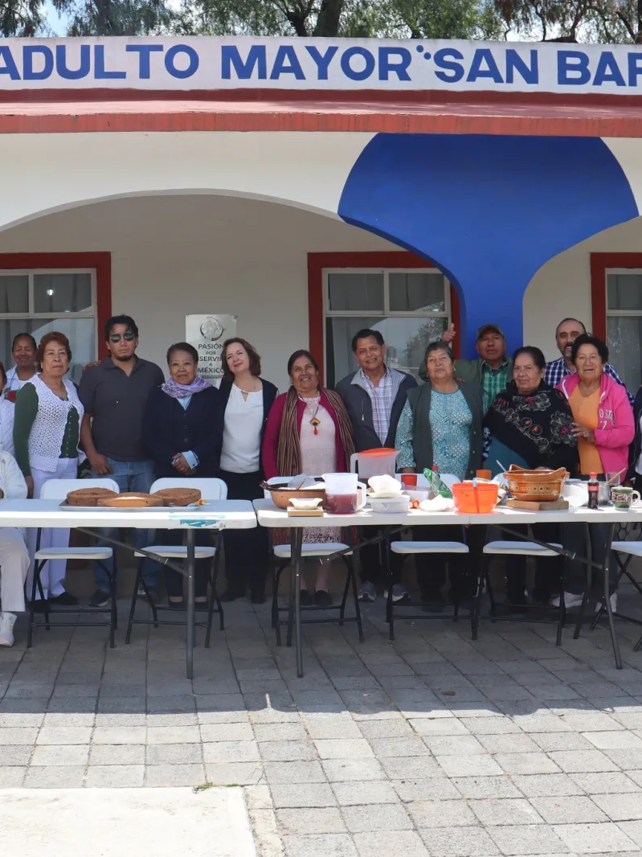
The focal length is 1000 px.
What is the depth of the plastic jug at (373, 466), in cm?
556.6
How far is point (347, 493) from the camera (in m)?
4.789
